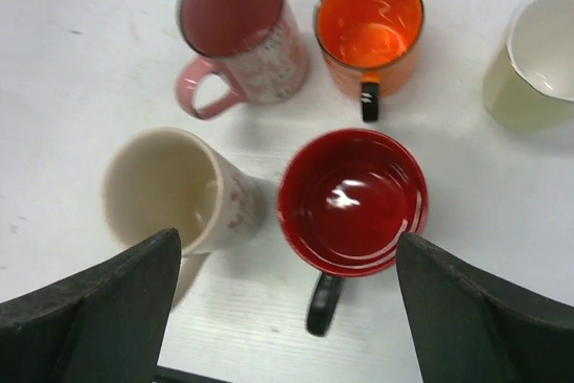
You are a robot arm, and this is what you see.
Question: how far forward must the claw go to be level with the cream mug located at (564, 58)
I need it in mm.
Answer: 214mm.

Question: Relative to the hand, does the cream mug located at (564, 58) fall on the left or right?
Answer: Right.

